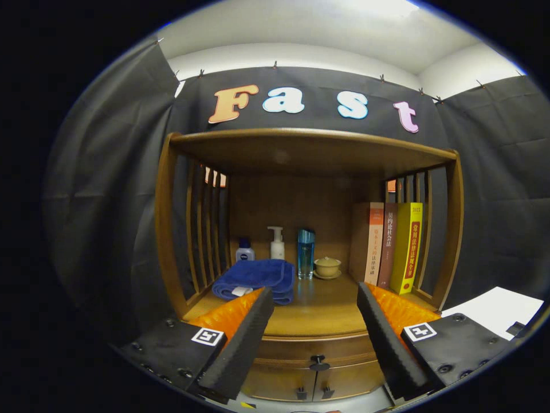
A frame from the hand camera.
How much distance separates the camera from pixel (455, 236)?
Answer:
approx. 24 cm
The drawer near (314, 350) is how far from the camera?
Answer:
approx. 25 cm
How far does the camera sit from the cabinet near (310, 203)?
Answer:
approx. 63 cm
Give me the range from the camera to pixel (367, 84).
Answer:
approx. 92 cm
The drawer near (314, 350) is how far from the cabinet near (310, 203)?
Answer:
approx. 51 cm
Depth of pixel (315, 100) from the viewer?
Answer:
approx. 93 cm
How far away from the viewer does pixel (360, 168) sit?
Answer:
approx. 46 cm
